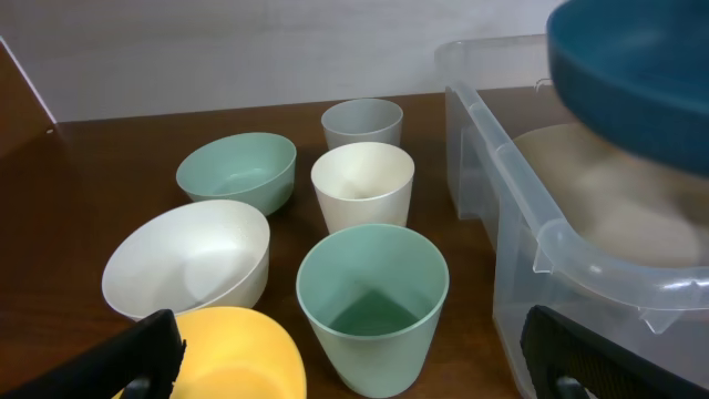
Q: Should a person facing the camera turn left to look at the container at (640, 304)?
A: Yes
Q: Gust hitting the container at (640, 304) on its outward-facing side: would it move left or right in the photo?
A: Left
